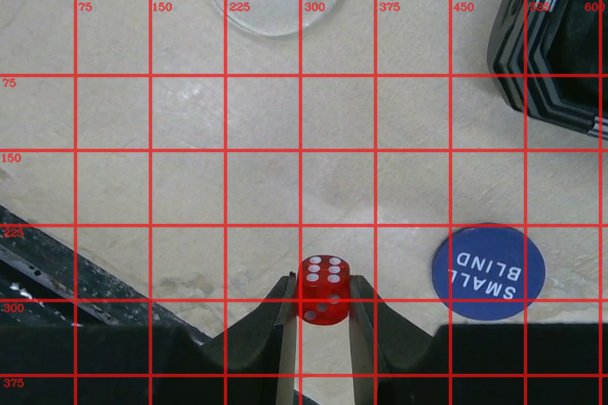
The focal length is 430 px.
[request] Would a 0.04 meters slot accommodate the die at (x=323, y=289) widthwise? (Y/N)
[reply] Y
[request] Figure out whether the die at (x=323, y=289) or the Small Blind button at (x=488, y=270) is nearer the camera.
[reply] The die, by the look of it.
